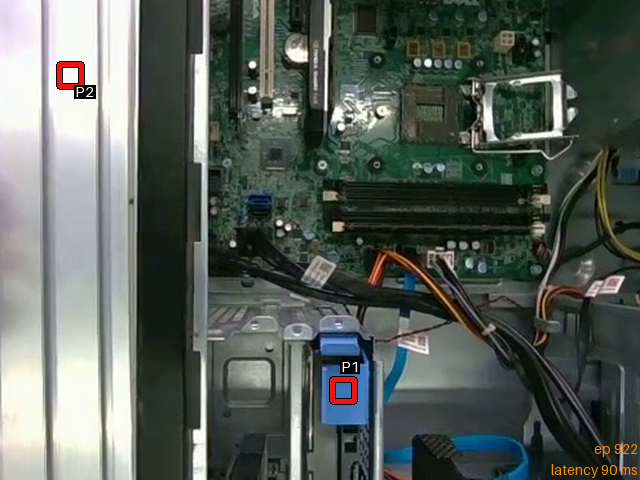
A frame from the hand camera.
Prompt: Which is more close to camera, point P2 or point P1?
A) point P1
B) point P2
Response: A

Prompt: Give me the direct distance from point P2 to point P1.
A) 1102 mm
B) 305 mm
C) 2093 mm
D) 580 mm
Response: B

